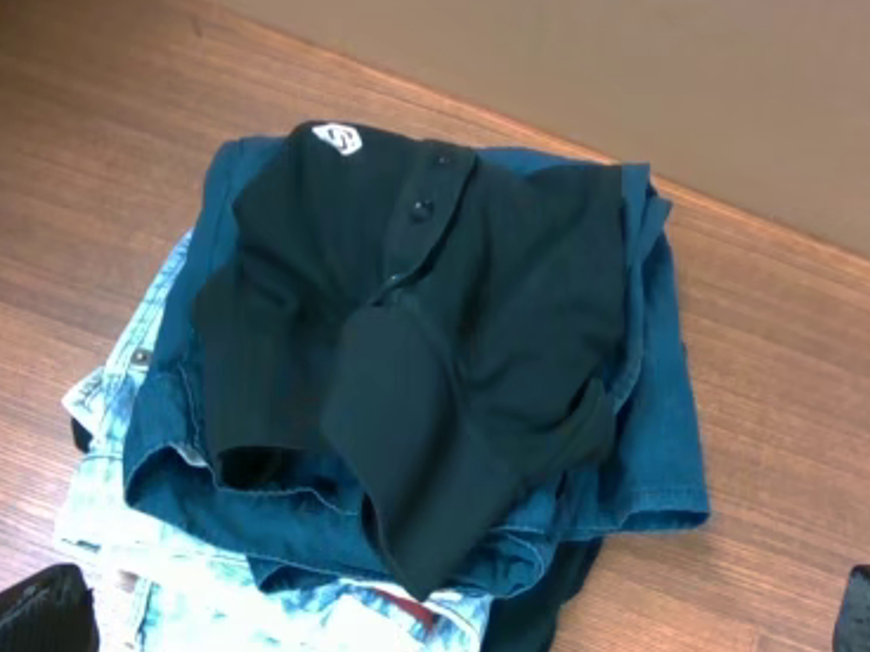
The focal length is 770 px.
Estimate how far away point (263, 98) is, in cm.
54.7
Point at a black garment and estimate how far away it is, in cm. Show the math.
Pixel: (410, 308)
Opposite edges: (200, 331), (606, 397)
Apparent size = √((606 − 200)² + (397 − 331)²) = 411 px
Real size ≈ 17.8 cm
Distance from the camera = focal length × real size / apparent size = 770 × 17.8 / 411 = 33.3 cm
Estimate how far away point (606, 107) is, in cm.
52.1
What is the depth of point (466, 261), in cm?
33.7
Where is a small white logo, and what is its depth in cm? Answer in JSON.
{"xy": [336, 133], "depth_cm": 38.0}
